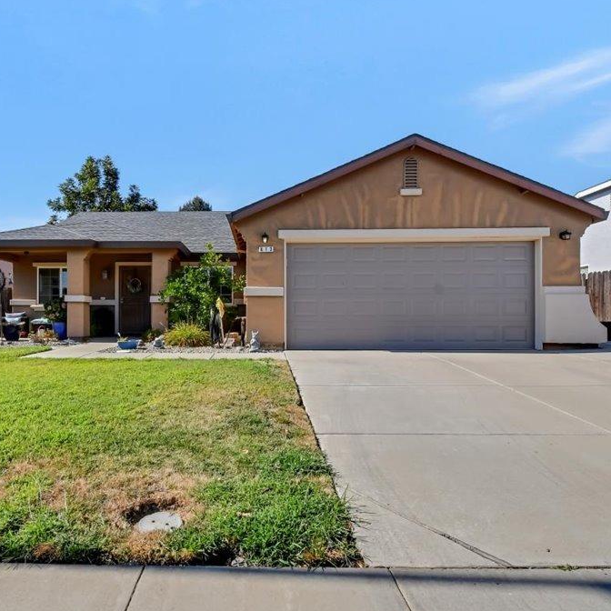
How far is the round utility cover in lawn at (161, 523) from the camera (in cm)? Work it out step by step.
Opposite edges: (135, 525), (183, 522)
Actual size ≈ 31.7 cm
Size in pixels = sqrt((183 - 135)^2 + (525 - 522)^2) = 48 px
Focal length ≈ 540 px
Depth = focal length * actual size / size in pixels = 540 * 31.7 / 48 = 356.6 cm
